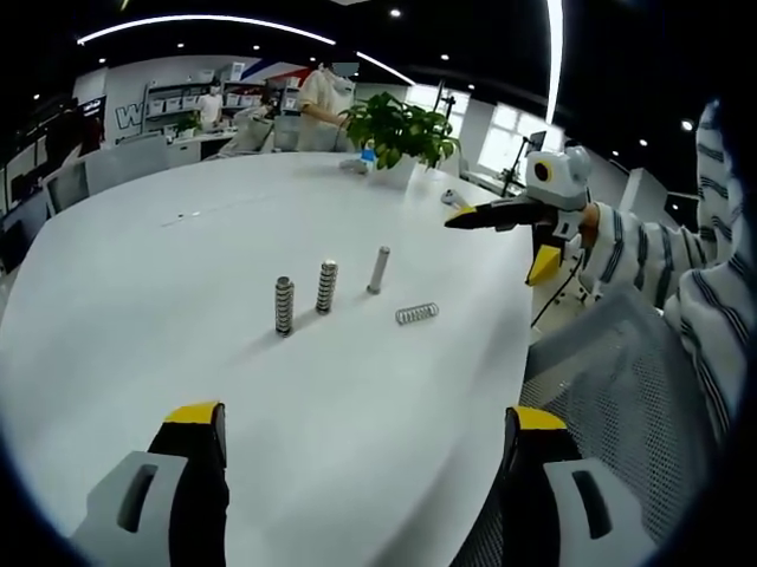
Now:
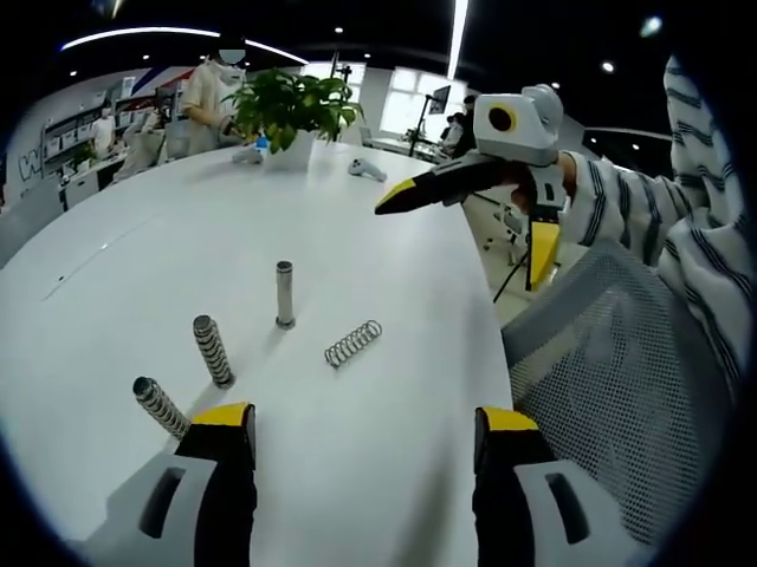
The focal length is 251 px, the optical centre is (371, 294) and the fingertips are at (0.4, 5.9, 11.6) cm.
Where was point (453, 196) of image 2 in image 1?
[503, 225]
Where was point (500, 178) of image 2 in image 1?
[540, 217]
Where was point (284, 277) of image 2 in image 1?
[382, 259]
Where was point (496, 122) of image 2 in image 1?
[538, 173]
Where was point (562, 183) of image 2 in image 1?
[579, 225]
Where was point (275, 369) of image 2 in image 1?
[359, 314]
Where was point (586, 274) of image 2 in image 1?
[602, 310]
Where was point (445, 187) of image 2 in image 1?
[498, 217]
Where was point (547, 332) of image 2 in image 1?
[562, 354]
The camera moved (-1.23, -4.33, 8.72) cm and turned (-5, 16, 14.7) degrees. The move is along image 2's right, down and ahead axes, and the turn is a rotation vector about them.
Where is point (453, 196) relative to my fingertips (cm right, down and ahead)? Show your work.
Match in image 1: (503, 225)
Lens distortion: too large to triangulate
Depth by eye ≈ 22.5 cm
Right of the camera ≈ 8.1 cm
Down from the camera ≈ -9.6 cm
From the fingertips = (right, down, depth) - fingertips = (8.1, -9.6, 22.5) - (0.4, 5.9, 11.6) = (7.7, -15.5, 10.9) cm
Would closing now pinch that exact spot? no
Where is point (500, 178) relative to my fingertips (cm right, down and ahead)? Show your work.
Match in image 1: (540, 217)
Lens distortion: too large to triangulate
Depth by eye ≈ 20.2 cm
Right of the camera ≈ 12.6 cm
Down from the camera ≈ -11.2 cm
From the fingertips = (right, down, depth) - fingertips = (12.6, -11.2, 20.2) - (0.4, 5.9, 11.6) = (12.2, -17.1, 8.6) cm
Would closing now pinch that exact spot? no
